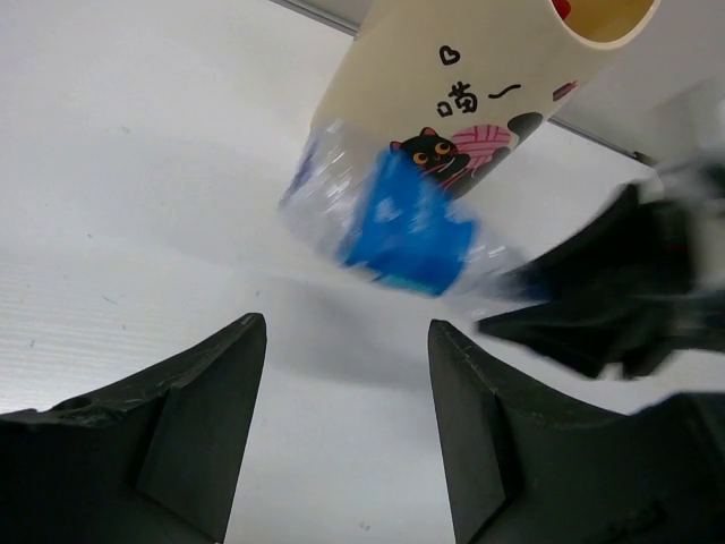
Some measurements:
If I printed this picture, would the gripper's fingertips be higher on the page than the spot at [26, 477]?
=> yes
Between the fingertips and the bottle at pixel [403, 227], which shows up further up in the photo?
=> the bottle at pixel [403, 227]
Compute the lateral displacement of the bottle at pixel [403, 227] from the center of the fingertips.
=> 27mm right
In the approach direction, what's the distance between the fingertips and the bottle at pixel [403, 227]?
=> about 83mm
